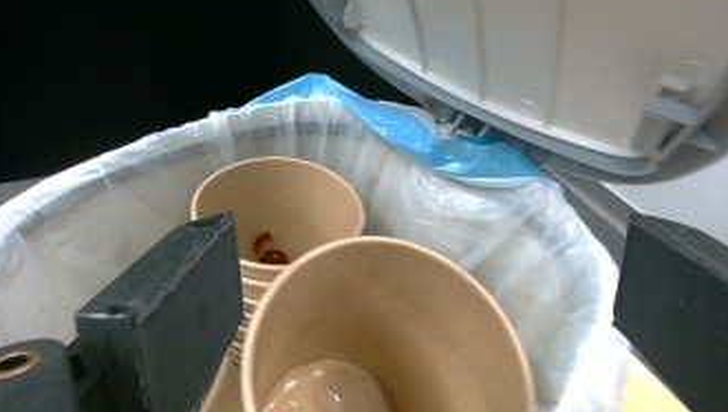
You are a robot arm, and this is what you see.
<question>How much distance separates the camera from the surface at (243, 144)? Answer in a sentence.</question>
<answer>It's about 9.3 inches away.</answer>
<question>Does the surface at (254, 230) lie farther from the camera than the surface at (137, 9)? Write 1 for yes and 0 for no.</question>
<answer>0</answer>
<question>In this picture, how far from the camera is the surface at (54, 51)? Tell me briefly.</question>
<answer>Roughly 24.6 inches from the viewpoint.</answer>
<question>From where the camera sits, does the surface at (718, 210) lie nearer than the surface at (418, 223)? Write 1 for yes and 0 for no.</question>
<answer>0</answer>
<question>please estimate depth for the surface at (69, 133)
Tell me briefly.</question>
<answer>Maybe 27.6 inches.</answer>
